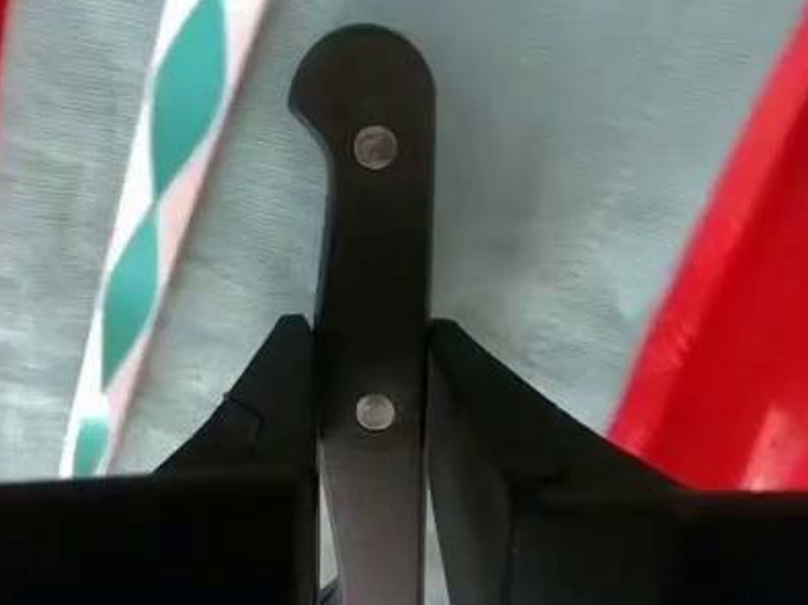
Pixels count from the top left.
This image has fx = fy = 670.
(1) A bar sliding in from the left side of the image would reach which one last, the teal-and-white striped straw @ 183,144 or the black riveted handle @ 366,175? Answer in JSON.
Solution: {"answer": "the black riveted handle"}
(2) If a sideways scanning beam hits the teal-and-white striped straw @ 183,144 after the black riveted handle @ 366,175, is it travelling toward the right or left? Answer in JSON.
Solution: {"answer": "left"}
